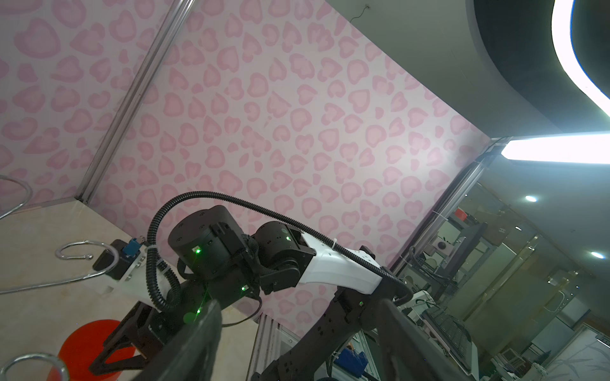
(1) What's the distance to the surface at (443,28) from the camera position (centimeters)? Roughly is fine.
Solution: I'd estimate 179 cm.
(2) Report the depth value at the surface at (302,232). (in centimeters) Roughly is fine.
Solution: The camera is 34 cm from the surface at (302,232).
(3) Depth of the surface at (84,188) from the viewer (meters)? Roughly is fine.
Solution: It's about 0.71 m away.
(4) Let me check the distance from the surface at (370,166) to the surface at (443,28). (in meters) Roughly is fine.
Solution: I'd say 1.87 m.
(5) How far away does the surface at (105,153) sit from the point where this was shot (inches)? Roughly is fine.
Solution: 27 in.
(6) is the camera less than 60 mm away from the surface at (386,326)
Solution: no
